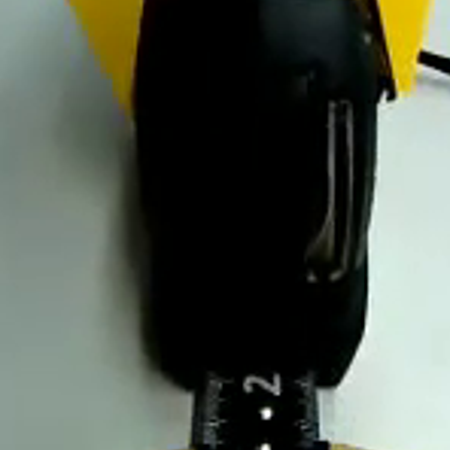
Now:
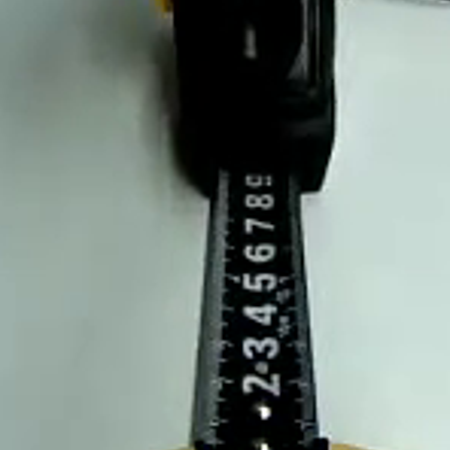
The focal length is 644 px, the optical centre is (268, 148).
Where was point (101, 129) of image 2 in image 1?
[68, 263]
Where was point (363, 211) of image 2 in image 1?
[401, 409]
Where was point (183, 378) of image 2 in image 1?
out of view
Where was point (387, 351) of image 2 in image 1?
out of view
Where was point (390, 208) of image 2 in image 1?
[436, 405]
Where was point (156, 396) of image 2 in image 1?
out of view
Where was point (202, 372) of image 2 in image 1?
out of view
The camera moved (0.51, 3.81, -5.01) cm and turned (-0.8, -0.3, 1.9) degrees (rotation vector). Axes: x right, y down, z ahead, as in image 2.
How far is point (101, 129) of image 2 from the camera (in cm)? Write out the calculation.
In image 1: (68, 263)
Lens distortion: too large to triangulate
Depth ≈ 22.1 cm
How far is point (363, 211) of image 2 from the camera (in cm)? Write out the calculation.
In image 1: (401, 409)
Lens distortion: too large to triangulate
Depth ≈ 18.7 cm
